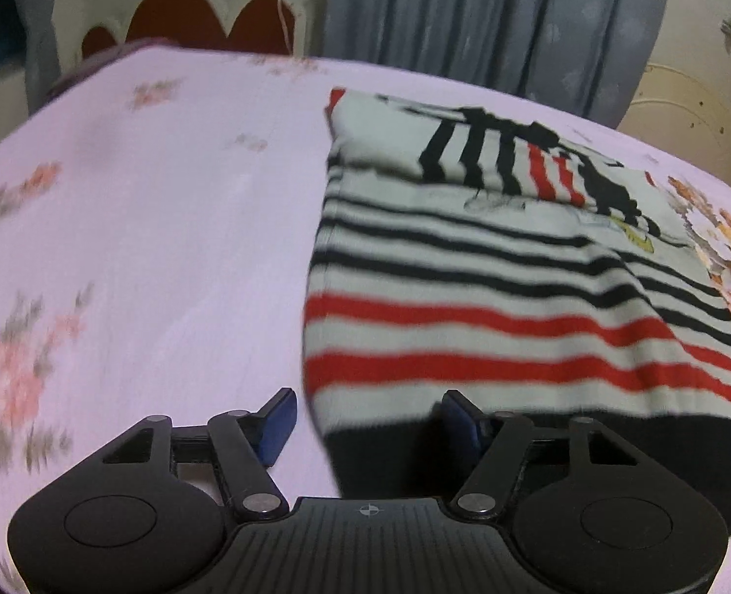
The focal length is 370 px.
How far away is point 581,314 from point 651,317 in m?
0.064

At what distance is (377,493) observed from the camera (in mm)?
136

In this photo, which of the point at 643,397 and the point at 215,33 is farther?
the point at 215,33

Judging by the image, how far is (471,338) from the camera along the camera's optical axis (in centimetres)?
19.6

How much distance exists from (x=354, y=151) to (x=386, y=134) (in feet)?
0.191

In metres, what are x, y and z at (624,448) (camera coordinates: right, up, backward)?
(0.068, -0.039, -0.072)

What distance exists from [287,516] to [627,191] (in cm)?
52.4

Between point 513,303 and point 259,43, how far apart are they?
6.079ft

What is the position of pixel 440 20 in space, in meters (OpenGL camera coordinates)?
(0.334, 1.264, -1.299)

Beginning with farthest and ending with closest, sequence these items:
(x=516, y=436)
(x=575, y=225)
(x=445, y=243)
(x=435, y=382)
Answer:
(x=575, y=225) > (x=445, y=243) > (x=435, y=382) > (x=516, y=436)

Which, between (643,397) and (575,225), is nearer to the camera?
(643,397)

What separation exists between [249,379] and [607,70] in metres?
1.939

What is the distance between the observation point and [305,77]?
517mm

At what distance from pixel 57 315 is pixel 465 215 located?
306mm

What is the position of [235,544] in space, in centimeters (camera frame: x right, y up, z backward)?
(-2.3, -4.2, -5.0)

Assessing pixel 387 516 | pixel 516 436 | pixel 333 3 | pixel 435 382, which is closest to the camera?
pixel 387 516

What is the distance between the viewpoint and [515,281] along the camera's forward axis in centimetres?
23.6

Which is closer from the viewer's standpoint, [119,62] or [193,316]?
[193,316]

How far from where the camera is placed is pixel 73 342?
0.528 feet

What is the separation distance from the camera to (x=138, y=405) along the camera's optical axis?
14.7 cm

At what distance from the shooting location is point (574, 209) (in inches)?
13.05

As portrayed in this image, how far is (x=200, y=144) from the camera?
0.321m

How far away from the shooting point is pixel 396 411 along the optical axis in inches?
6.32
